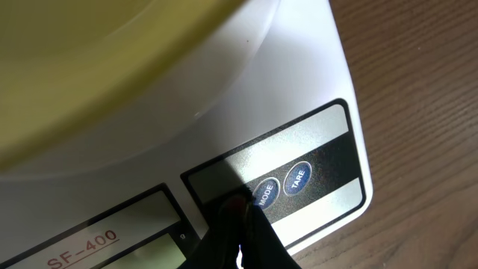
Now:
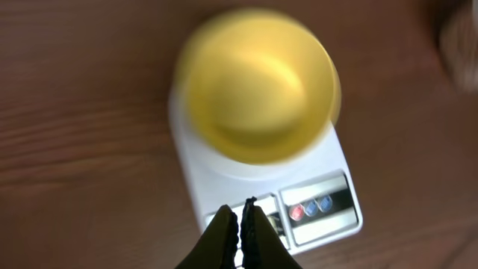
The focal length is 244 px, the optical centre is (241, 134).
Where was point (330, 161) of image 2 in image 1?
[310, 74]
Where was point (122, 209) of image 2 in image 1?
out of view
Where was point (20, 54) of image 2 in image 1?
out of view
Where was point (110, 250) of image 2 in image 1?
out of view
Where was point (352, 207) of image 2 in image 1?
[355, 174]
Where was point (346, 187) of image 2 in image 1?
[348, 131]
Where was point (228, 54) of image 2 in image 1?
out of view
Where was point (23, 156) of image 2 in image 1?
out of view
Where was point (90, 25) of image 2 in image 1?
out of view
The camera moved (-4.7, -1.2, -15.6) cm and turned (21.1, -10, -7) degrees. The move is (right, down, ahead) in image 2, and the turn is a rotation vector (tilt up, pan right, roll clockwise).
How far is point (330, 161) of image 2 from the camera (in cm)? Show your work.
Match in image 1: (310, 74)
Lens distortion: small
Without the rotation = (310, 74) rotated by (-21.1, 10, 7) degrees = (359, 176)
Disparity in x = 359 − 330 = 29 px
Pixels from centre = 359 − 241 = 118 px
Depth = (focal length × move right − pixels from centre × move ahead) ÷ disparity = (244 × (-4.7) − 118 × (-15.6)) ÷ 29 = (-1146.8 − (-1840.8)) ÷ 29 = 694 ÷ 29 = 23.9 cm
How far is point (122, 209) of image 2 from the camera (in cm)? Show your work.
Match in image 1: out of view, so can't triangulate
Depth by eye ≈ 24.0 cm
